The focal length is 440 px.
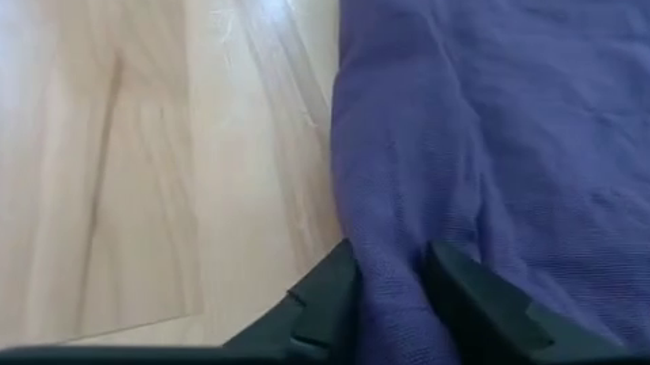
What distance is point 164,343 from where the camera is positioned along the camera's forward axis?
9.6 centimetres

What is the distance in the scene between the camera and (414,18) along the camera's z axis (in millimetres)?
159

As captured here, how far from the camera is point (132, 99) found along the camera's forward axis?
0.484 feet

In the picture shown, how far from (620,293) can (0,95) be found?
19.1cm

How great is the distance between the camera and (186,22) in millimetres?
180

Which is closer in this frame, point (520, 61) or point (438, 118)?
point (438, 118)

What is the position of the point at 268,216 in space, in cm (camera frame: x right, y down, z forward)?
(-1.5, 0.9, 11.9)

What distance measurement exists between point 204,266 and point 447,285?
0.189 feet

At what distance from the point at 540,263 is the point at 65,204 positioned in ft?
0.41

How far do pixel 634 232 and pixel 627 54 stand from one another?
0.10 metres

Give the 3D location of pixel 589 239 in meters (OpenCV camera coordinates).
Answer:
(0.072, 0.015, 0.115)

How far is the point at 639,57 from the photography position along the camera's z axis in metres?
0.17

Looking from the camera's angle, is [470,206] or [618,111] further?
[618,111]

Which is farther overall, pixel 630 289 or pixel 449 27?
pixel 449 27

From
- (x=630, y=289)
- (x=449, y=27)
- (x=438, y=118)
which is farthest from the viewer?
(x=449, y=27)

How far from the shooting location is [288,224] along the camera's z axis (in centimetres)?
11.7

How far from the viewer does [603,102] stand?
15.6 centimetres

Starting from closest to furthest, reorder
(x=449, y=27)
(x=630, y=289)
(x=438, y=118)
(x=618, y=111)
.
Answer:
1. (x=630, y=289)
2. (x=438, y=118)
3. (x=618, y=111)
4. (x=449, y=27)

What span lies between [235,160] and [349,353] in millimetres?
70

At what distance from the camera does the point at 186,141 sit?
136mm

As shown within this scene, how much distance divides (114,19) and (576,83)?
0.597ft

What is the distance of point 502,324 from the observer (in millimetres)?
64

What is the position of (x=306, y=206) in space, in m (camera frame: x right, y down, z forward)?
(-0.005, 0.007, 0.121)
